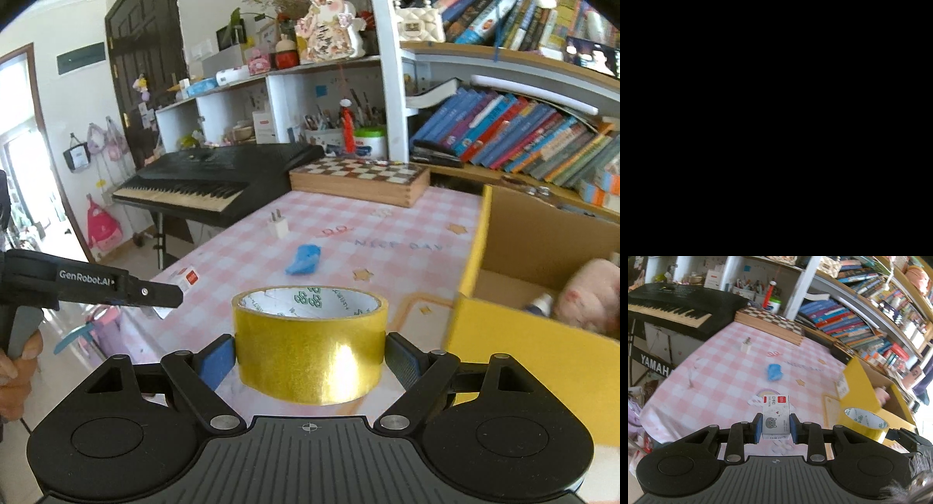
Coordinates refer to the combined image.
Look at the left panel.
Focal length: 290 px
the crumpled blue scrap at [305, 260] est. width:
35 mm
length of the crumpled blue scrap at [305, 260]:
50 mm
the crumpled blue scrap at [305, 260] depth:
383 mm
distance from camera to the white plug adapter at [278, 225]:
471 mm
